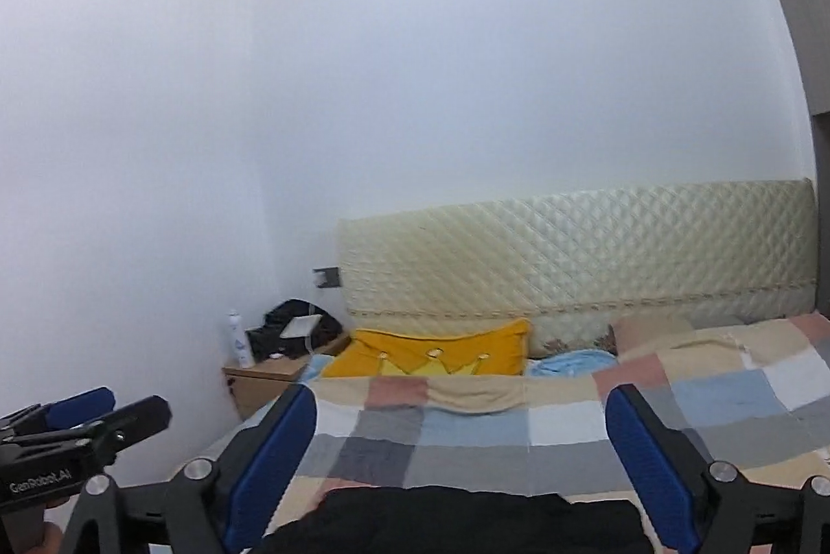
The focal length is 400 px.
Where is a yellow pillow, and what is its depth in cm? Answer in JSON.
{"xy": [375, 353], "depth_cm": 126.3}
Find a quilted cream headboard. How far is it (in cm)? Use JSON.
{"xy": [569, 262], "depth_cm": 123.8}
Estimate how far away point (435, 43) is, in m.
1.30
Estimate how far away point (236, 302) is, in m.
1.53
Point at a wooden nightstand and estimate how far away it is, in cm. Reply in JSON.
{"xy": [256, 385], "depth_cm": 133.9}
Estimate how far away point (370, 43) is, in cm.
137.5
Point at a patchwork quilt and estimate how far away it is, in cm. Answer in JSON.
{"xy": [786, 399], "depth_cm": 67.6}
